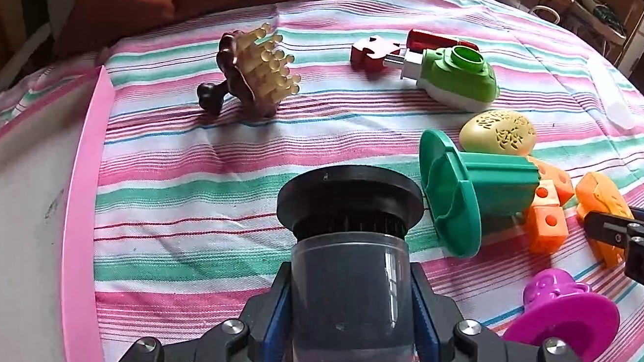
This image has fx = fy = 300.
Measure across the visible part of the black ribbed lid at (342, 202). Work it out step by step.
True size ≈ 5.3 cm
Edge pixels: (277, 204), (422, 201)
Size in pixels = √((422 − 277)² + (204 − 201)²) = 145 px
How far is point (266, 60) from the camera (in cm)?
16.3
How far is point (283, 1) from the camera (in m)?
0.321
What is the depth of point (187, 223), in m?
0.138
